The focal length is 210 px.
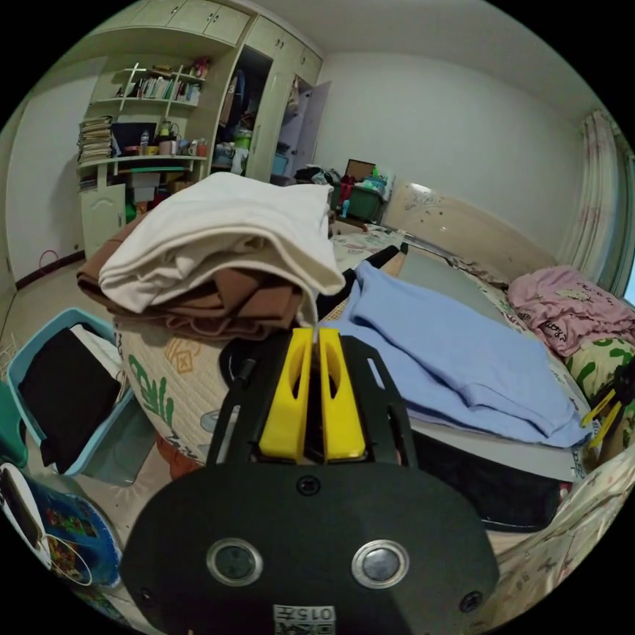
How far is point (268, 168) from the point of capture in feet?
7.16

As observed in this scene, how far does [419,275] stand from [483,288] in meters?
0.78

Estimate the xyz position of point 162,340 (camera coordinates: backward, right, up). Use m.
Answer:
(-0.239, -0.215, -0.030)

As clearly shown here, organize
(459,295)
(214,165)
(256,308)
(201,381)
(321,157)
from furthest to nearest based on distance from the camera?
(321,157), (214,165), (459,295), (201,381), (256,308)

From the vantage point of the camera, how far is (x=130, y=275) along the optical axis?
0.502 ft

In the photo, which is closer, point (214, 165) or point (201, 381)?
point (201, 381)

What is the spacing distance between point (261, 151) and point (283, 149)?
0.59 meters

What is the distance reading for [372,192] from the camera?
194.3 cm

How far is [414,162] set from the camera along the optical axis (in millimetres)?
1850

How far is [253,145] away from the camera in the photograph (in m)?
1.79

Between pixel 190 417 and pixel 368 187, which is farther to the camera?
pixel 368 187

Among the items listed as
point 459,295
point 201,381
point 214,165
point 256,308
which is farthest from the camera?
point 214,165

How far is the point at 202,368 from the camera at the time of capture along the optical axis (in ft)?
0.72

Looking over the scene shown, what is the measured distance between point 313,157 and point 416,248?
1.94 metres

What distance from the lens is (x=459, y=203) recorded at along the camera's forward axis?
176.9cm

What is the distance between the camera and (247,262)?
15.6 centimetres

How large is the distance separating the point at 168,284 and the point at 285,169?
10.398ft

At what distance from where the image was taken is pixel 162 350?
0.24 m

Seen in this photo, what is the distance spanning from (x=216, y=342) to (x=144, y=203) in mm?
2356

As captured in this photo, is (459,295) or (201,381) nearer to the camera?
(201,381)

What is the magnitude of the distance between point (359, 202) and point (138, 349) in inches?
90.57

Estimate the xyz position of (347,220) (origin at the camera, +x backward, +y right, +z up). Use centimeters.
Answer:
(-200.3, 31.3, 100.8)

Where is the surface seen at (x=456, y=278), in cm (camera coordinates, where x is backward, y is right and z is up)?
(-102.1, 79.6, 22.6)
